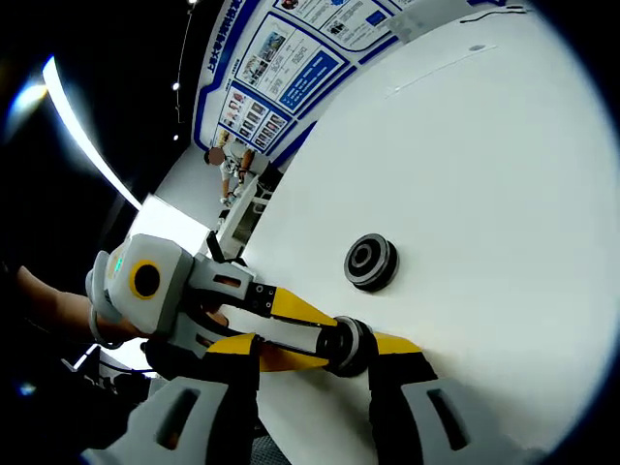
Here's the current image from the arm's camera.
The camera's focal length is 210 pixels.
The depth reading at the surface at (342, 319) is 5.2 inches.
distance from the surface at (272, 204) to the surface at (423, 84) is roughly 19.7 inches
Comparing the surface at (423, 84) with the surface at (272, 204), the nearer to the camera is the surface at (423, 84).
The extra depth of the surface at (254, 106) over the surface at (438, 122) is 87.6 inches.
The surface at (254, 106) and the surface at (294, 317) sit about 122.5 inches from each other.
